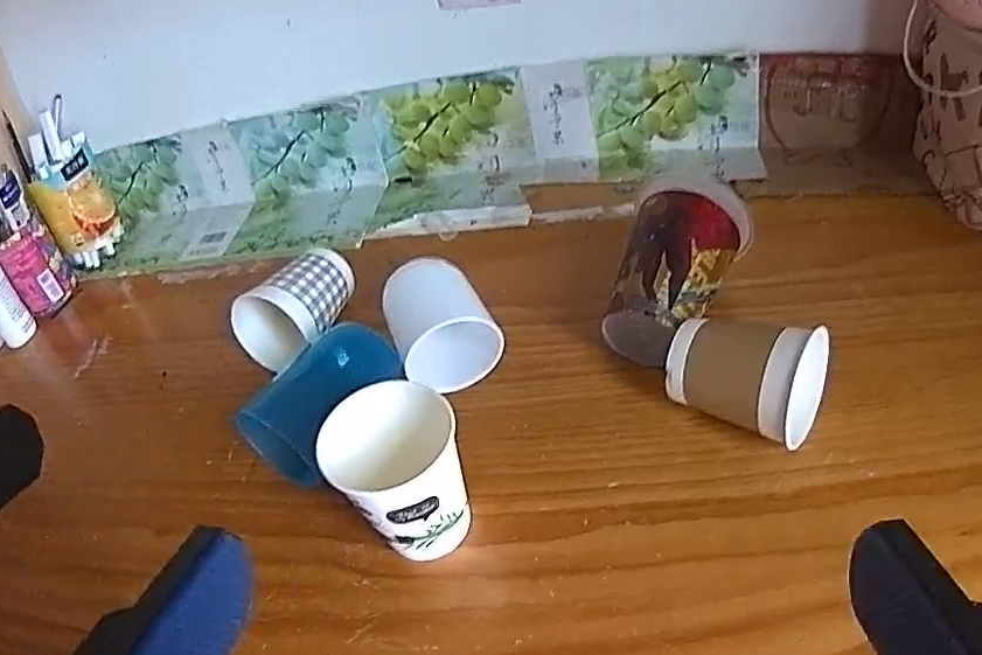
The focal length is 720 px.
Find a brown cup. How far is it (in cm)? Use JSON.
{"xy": [689, 230], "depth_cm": 46.6}
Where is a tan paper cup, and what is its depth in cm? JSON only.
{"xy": [760, 378], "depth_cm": 38.4}
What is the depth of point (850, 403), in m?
0.432
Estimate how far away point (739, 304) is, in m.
0.513
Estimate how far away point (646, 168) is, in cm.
66.4
